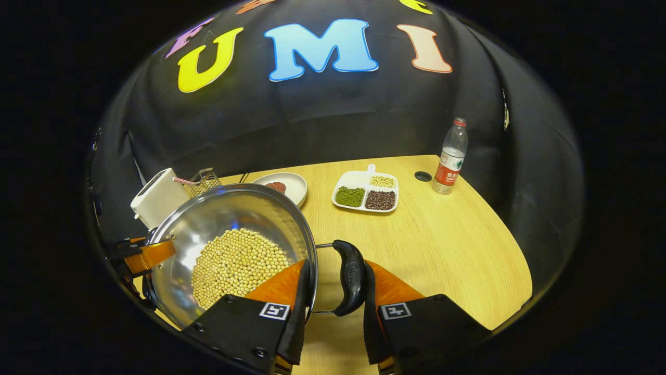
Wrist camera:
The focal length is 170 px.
1. Calculate the distance from the pot seen at x=229, y=213 to the divided bean tray seen at x=367, y=190.
Options: 0.682 m | 0.148 m | 0.069 m | 0.317 m
0.317 m
2. Compute the depth of the pot seen at x=229, y=213 in camera coordinates.
Options: 0.226 m | 0.043 m | 0.075 m | 0.130 m
0.226 m
3. Judging by depth only, is the spot at x=239, y=237 nearer to the viewer than the spot at x=454, y=89?
Options: Yes | No
Yes
